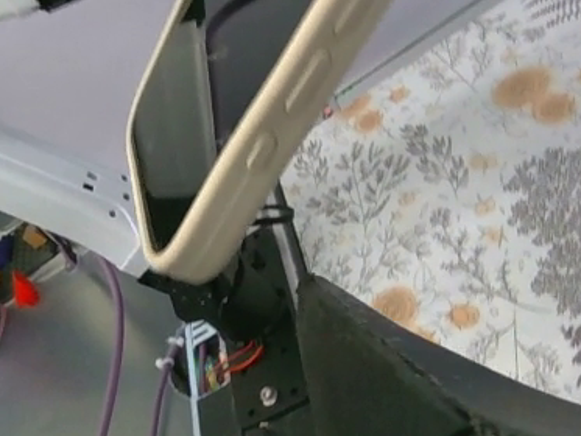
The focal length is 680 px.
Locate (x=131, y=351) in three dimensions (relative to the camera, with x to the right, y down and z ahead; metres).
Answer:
(-0.164, 0.138, 0.684)

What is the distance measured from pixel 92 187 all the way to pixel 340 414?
392 millimetres

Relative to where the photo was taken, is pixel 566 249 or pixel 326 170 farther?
pixel 326 170

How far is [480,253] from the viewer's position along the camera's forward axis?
1.747ft

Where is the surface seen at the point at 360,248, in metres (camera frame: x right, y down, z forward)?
(0.056, 0.026, 0.599)

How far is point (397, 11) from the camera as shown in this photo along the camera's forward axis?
0.790 meters

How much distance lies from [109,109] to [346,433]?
73.3 cm

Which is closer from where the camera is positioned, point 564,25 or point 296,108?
point 296,108

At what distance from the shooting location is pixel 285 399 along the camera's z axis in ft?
1.764

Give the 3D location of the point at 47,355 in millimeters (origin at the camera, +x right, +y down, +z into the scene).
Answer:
(-287, 165, 765)

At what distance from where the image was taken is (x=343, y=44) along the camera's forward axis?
4.15 inches

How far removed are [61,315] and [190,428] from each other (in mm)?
299

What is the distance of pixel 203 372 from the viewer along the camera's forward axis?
2.001 ft

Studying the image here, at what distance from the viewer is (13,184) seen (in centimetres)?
44.6

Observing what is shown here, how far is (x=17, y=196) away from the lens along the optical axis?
17.92 inches

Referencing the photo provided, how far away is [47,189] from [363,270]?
0.882 ft

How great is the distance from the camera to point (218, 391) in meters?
0.585

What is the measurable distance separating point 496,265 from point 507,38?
241 millimetres

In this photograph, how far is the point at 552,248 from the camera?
0.505m

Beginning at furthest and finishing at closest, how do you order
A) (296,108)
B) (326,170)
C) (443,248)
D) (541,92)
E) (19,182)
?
1. (326,170)
2. (541,92)
3. (443,248)
4. (19,182)
5. (296,108)

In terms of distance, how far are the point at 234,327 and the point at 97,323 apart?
0.824 feet

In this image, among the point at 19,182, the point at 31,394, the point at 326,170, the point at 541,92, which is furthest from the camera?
the point at 31,394

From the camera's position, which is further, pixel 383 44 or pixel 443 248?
pixel 383 44
